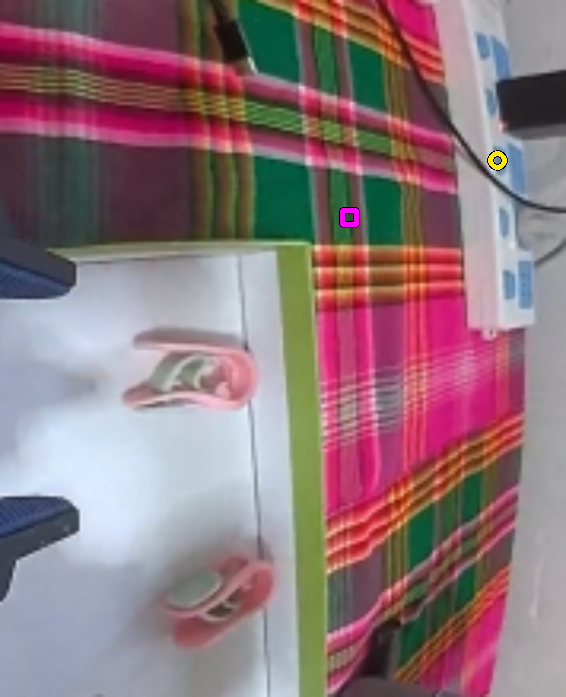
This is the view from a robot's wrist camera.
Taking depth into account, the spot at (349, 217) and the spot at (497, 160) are 15 cm apart.
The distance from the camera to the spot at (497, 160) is 37 cm.
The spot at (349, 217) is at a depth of 29 cm.
